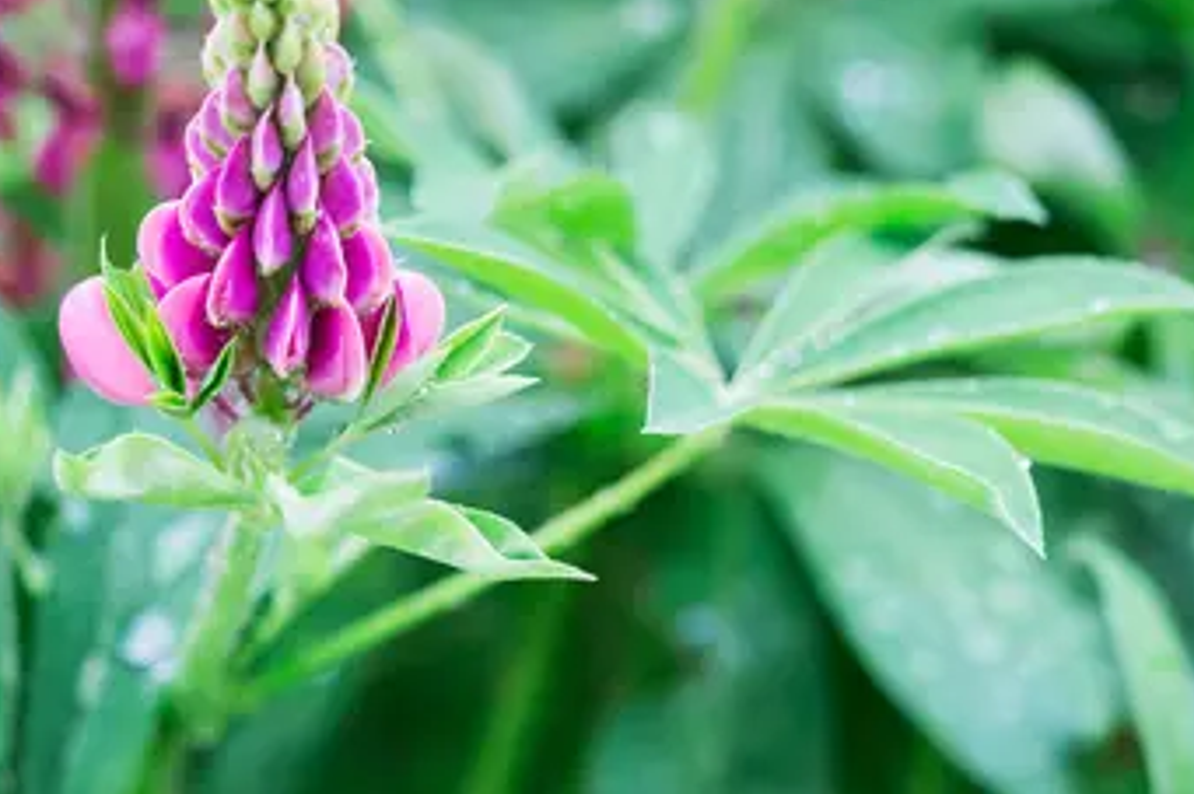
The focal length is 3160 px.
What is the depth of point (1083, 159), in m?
0.553
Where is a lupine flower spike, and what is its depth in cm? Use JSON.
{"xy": [264, 208], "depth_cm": 34.0}
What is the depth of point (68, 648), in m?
0.447
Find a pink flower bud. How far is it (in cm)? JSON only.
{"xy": [99, 348], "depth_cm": 35.3}
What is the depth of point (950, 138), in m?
0.564
